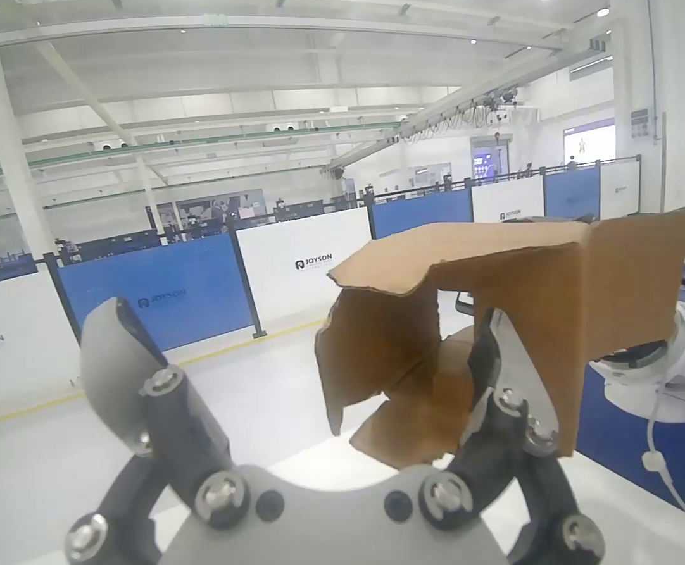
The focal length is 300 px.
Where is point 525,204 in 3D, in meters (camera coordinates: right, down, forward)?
(2.492, -1.059, 4.124)

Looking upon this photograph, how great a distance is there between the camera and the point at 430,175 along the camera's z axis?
6.51 meters

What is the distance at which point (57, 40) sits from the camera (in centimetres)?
357.0

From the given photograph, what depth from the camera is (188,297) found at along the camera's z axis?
279.4 cm

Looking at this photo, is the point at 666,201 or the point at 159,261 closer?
the point at 159,261

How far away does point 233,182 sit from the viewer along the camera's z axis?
226.85 inches

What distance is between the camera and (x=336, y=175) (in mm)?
6479

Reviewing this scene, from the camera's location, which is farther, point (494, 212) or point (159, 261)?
point (494, 212)

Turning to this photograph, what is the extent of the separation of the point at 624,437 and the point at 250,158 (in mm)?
6495

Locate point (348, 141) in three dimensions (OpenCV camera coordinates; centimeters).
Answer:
(12.5, -294.7, 642.6)

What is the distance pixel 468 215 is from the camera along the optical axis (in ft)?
12.45

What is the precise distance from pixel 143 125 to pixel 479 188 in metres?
5.42

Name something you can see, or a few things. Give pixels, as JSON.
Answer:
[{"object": "carton", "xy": [516, 291]}]

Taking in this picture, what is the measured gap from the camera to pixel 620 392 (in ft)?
0.87

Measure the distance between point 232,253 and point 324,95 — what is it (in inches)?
188.11

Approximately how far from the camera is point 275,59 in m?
5.12

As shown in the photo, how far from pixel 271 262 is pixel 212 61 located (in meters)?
4.02

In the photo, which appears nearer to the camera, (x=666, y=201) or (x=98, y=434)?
(x=98, y=434)
